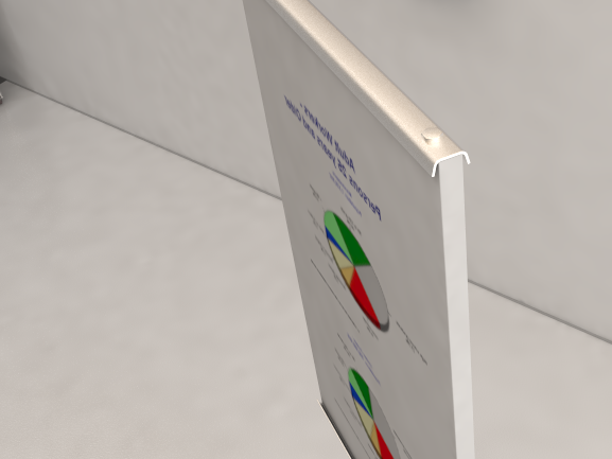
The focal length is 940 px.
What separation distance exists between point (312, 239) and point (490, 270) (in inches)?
87.5

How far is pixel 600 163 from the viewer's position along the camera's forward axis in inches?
120

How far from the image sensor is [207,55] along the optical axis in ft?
13.8

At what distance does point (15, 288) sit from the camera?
4218mm

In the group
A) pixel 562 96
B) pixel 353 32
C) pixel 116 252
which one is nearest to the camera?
pixel 562 96

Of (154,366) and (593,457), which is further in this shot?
(154,366)

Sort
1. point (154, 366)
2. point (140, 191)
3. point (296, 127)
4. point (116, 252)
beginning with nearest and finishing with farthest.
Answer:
point (296, 127), point (154, 366), point (116, 252), point (140, 191)

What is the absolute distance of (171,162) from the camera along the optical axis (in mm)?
4831

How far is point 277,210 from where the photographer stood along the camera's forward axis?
4.40m

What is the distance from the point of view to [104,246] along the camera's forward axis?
4.37 meters

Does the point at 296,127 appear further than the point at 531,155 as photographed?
No

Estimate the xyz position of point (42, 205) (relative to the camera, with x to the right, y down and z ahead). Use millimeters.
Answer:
(-1295, -119, 4694)

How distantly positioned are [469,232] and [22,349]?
6.18ft

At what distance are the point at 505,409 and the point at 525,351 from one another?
294mm

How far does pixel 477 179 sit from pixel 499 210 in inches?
5.6

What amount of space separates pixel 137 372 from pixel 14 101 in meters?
2.50

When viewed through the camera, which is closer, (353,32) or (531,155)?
(531,155)

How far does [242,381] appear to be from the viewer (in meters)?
3.59

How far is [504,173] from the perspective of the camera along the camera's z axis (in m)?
3.37

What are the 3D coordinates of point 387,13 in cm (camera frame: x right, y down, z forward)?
(29, -76, 332)

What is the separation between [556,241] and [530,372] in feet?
1.61

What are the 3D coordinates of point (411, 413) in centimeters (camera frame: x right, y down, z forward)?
(16, 28, 140)

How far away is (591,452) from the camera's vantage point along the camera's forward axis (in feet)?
10.2
